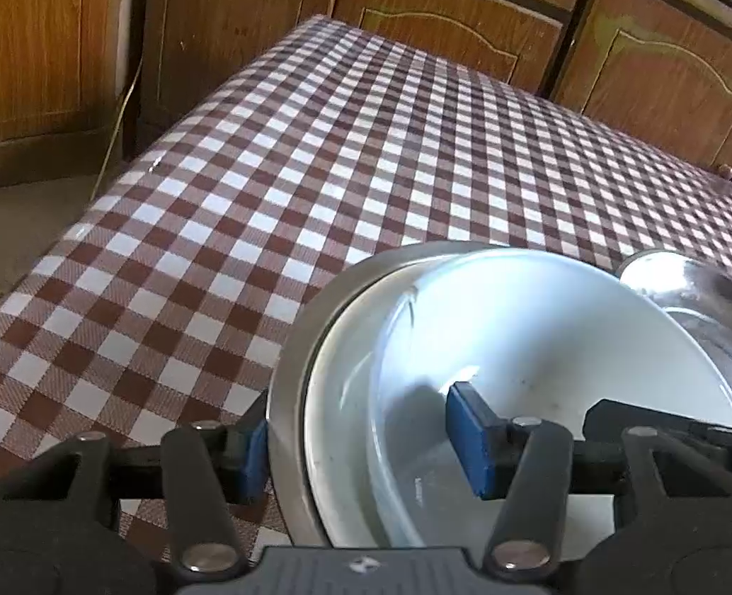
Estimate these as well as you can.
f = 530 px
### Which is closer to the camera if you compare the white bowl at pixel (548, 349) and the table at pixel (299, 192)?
The white bowl.

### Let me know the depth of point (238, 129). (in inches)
14 inches.

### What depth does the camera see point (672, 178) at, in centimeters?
57 centimeters.

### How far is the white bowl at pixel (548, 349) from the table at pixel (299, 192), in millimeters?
216 millimeters.

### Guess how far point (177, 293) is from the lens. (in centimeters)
24 centimeters.

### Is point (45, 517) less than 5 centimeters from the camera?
No.

